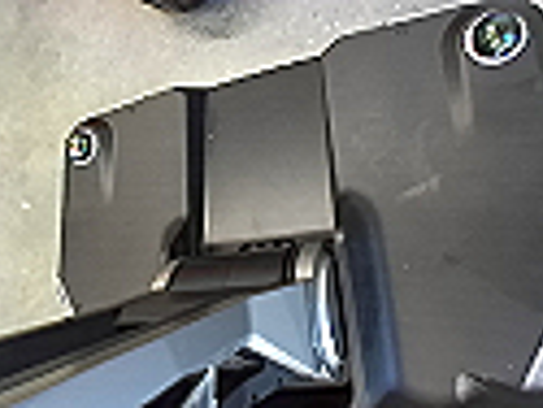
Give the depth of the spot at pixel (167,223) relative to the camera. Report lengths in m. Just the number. 0.510
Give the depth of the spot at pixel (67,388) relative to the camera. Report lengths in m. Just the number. 0.143
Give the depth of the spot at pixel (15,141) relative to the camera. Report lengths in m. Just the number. 1.066
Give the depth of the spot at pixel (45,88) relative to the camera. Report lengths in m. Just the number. 1.054
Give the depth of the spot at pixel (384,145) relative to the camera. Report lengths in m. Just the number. 0.414
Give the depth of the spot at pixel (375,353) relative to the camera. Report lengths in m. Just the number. 0.361
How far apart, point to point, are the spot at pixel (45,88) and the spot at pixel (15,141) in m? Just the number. 0.163
